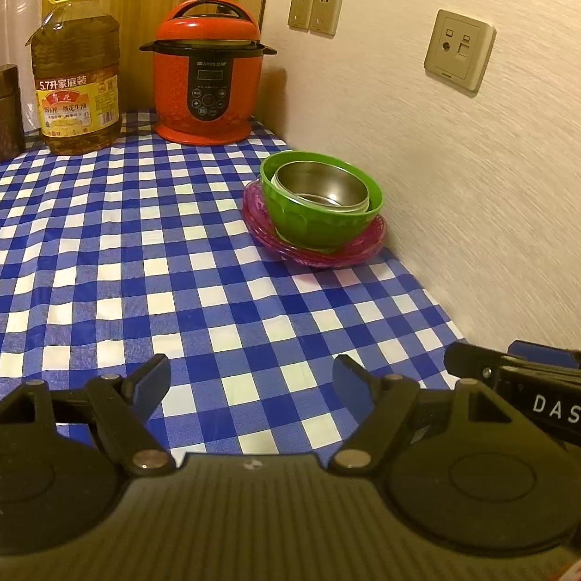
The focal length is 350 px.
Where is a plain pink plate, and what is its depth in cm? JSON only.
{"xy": [370, 241], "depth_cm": 38.7}
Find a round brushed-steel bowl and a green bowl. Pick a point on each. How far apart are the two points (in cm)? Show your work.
Round brushed-steel bowl: at (318, 183), depth ≈ 43.1 cm
Green bowl: at (318, 229), depth ≈ 35.8 cm
Offset across the image ≈ 7.3 cm
Depth offset = 43.1 - 35.8 = 7.3 cm
Distance = √(offset across the image² + depth offset²) = √(7.3² + 7.3²) = 10.3 cm
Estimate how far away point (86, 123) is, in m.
0.532
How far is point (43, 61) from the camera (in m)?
0.432
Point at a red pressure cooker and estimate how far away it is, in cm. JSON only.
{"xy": [208, 58], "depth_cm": 49.8}
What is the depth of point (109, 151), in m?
0.591
